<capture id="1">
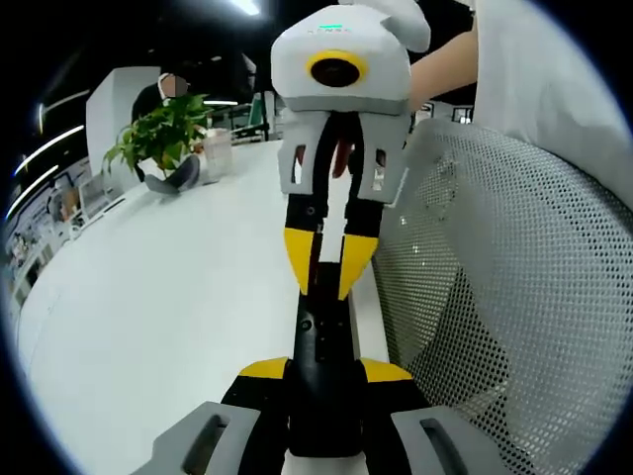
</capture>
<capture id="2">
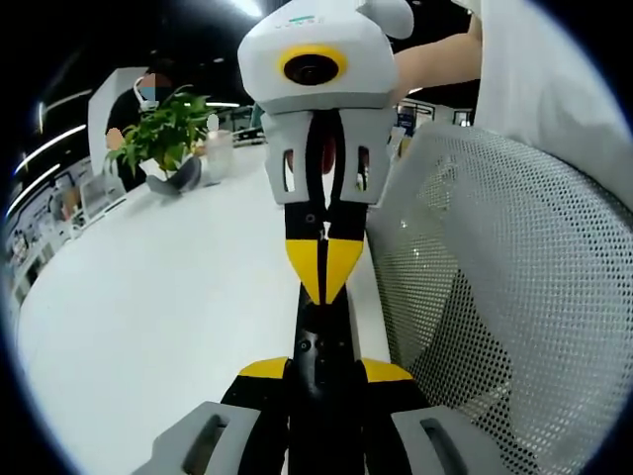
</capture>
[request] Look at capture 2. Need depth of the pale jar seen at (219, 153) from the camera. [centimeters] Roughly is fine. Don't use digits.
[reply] forty-five centimetres
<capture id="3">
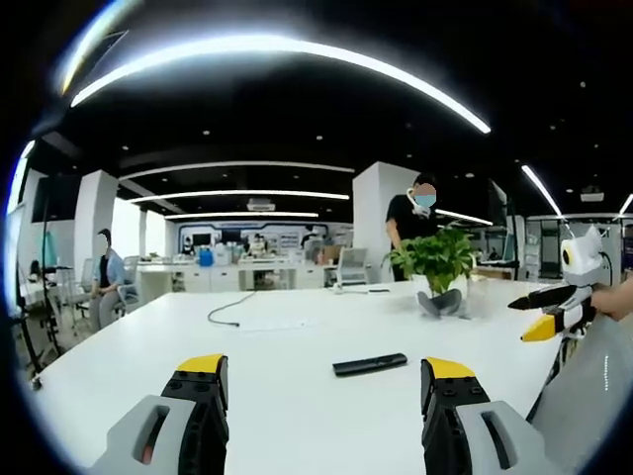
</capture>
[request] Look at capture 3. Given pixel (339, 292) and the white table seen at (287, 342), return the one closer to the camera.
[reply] the white table seen at (287, 342)
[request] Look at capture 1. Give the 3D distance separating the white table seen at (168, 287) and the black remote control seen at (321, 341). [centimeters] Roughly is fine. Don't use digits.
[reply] eighteen centimetres
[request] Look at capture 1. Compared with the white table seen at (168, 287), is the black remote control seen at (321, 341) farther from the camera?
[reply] no
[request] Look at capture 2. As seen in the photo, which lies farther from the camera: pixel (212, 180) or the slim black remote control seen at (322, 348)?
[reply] pixel (212, 180)
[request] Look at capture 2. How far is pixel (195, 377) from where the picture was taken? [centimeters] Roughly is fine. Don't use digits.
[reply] eleven centimetres
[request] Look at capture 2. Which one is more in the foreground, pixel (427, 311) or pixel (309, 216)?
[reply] pixel (309, 216)
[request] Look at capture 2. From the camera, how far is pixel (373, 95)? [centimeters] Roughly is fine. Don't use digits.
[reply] eight centimetres
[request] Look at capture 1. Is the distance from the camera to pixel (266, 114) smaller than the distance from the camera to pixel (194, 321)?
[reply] no
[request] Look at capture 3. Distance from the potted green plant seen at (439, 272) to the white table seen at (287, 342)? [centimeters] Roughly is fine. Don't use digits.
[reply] fifty-seven centimetres
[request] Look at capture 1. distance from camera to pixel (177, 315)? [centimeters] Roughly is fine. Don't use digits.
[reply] fifteen centimetres
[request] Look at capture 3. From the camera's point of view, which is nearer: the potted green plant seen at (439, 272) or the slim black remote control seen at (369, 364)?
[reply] the slim black remote control
